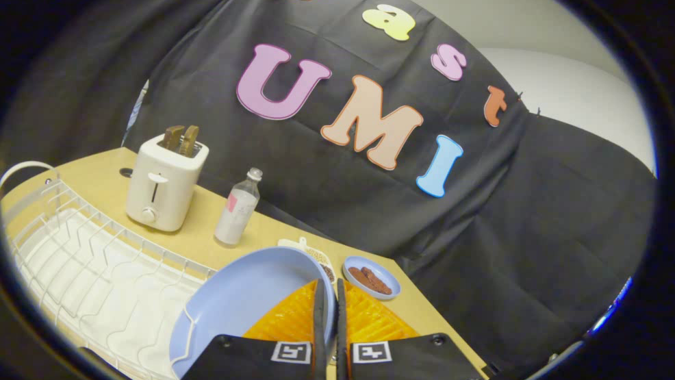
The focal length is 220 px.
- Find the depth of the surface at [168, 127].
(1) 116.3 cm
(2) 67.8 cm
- 2
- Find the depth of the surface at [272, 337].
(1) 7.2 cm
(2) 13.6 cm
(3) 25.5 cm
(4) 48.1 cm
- 1
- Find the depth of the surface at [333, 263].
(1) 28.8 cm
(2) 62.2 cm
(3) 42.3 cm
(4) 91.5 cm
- 2
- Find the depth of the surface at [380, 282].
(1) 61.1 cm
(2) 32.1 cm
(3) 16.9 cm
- 1
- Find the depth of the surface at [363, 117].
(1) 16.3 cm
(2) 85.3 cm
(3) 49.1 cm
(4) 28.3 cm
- 2
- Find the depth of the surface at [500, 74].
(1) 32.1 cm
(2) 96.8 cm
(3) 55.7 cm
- 2
